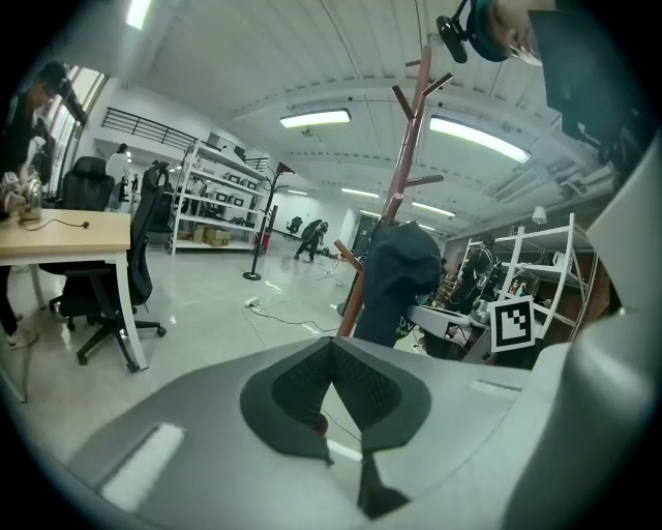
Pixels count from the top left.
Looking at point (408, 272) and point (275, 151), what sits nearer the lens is point (408, 272).
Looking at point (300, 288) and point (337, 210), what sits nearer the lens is point (300, 288).
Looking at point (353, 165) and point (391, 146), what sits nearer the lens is point (391, 146).
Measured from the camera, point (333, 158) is 3.4 m away.
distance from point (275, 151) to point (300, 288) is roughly 3.7 m
